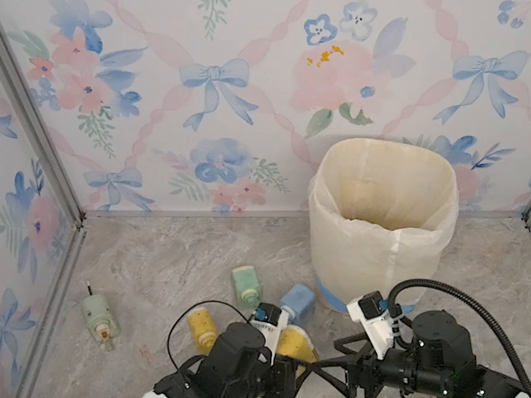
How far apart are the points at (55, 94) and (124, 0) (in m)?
0.260
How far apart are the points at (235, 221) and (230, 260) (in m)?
0.127
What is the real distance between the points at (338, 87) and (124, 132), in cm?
48.7
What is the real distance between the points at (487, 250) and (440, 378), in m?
0.652
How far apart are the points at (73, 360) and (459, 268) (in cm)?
88.1
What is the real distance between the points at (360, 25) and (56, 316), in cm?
88.1
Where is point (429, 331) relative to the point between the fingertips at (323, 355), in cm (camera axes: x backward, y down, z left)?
15.1, -6.0, -12.1
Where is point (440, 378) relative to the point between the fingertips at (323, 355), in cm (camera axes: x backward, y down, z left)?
15.0, 0.1, -13.6
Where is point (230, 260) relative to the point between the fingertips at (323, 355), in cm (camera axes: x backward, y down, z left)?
-37.7, -15.5, 18.6
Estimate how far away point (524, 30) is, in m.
0.906
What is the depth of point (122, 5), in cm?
87.4
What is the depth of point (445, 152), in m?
1.123
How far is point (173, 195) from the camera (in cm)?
121.8
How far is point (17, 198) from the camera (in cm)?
100.7
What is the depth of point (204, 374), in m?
0.644
